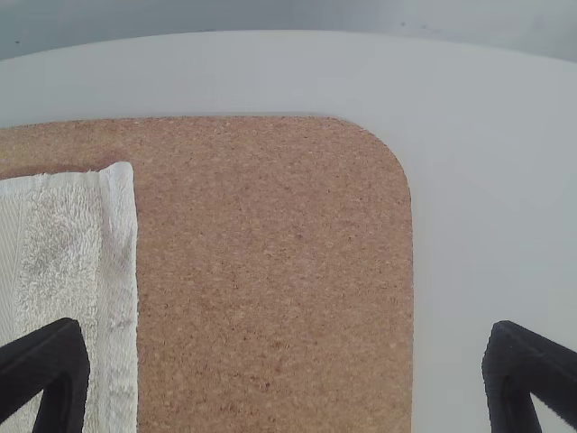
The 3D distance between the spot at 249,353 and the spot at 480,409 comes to 4 inches.
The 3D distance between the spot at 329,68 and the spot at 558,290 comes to 7 inches.
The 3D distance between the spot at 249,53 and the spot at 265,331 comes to 6 inches.
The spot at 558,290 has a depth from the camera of 9 inches.
